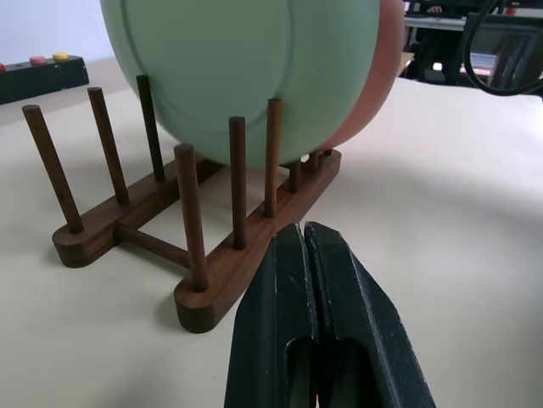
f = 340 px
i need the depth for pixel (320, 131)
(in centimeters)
20.6 centimeters.

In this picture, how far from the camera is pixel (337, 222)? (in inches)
10.2 inches.

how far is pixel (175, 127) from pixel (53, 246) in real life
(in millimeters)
117 millimeters.

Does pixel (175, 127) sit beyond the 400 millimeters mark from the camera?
No.

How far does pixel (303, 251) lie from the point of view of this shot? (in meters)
0.080 meters.

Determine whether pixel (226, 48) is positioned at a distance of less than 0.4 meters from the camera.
Yes.

